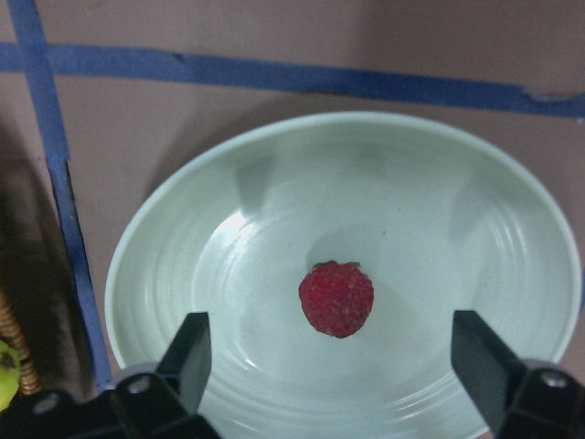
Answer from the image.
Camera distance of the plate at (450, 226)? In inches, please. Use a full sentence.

From the lens, the plate at (450, 226) is about 6.9 inches away.

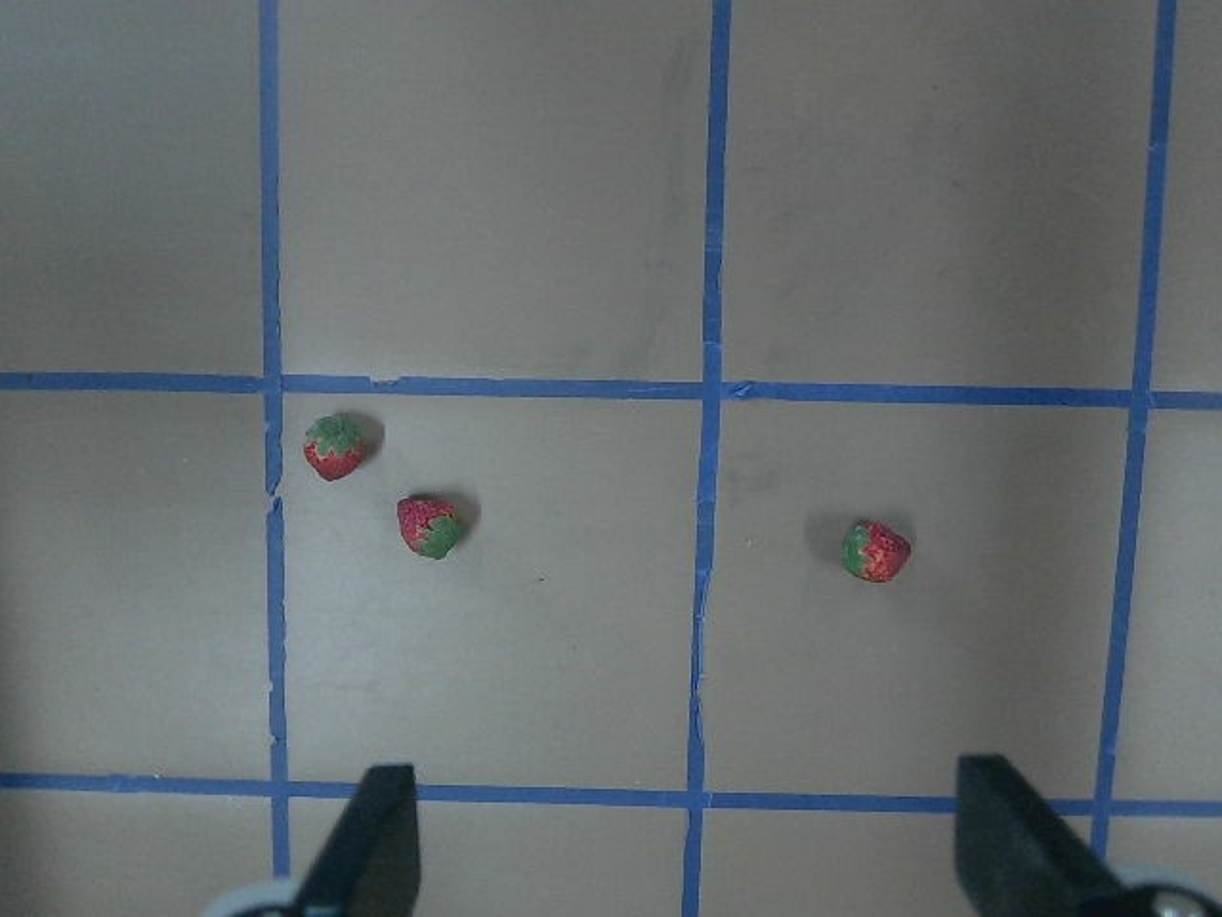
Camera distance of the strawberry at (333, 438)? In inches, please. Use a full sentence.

From the lens, the strawberry at (333, 438) is about 18.4 inches away.

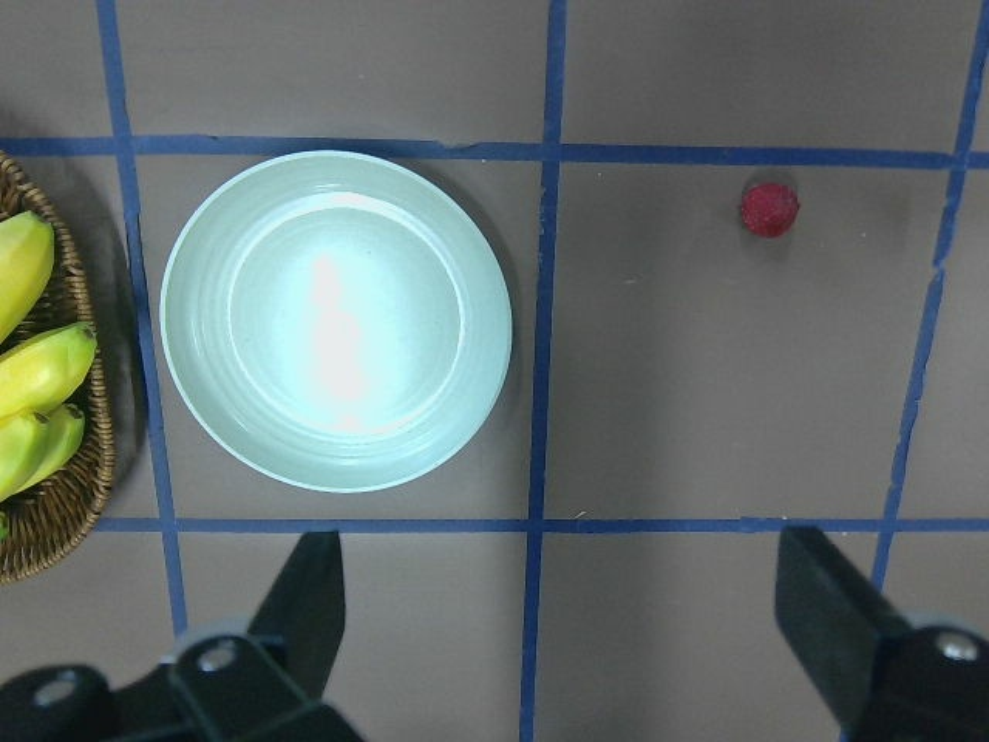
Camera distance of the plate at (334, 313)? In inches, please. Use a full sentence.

From the lens, the plate at (334, 313) is about 16.6 inches away.

